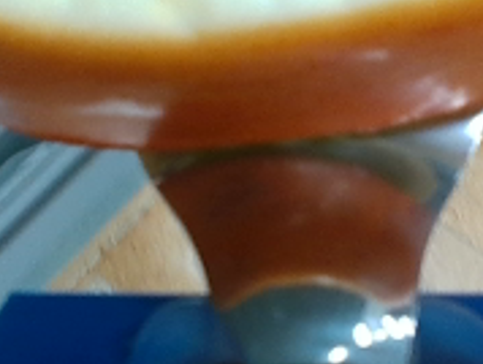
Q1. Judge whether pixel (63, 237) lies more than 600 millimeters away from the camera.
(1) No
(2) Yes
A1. 1

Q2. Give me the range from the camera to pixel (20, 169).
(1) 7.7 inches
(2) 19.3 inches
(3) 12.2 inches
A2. 3

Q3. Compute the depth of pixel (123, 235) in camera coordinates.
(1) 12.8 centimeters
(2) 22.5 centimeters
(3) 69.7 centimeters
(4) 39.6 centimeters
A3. 4

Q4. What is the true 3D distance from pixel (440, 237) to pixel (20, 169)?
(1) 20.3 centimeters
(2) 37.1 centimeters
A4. 1

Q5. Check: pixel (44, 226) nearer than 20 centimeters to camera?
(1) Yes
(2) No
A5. 2

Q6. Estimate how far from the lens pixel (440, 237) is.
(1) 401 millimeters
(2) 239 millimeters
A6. 1

